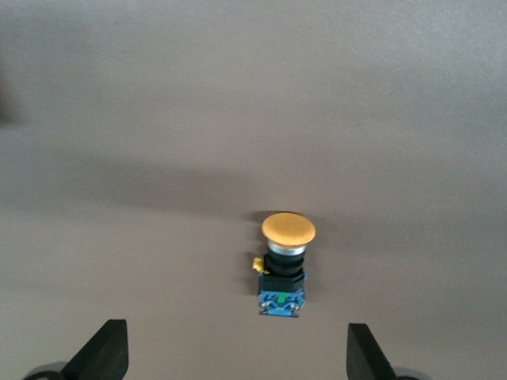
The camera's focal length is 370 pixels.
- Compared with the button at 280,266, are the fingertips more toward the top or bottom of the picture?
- bottom
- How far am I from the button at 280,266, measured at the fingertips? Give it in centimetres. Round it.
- 12 cm
